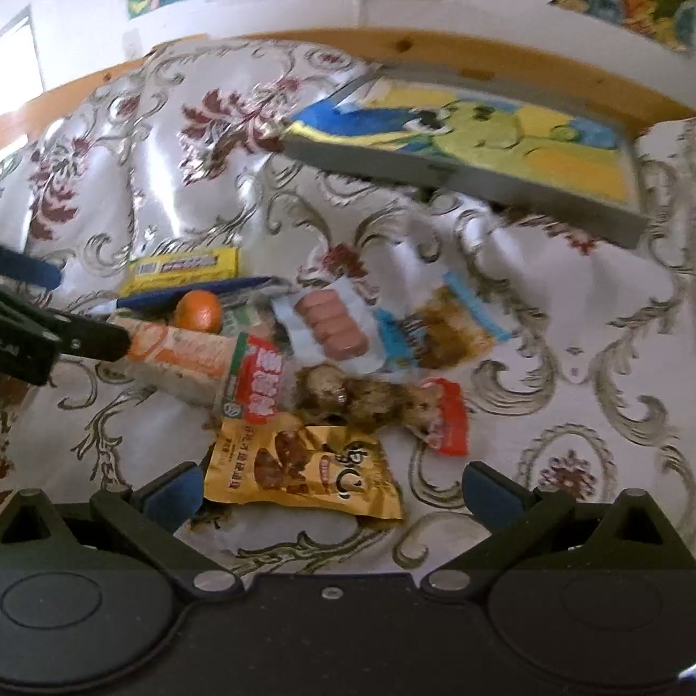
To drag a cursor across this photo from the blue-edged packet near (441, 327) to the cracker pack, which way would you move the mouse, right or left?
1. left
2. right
1
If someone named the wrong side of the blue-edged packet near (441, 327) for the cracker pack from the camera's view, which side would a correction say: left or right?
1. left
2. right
1
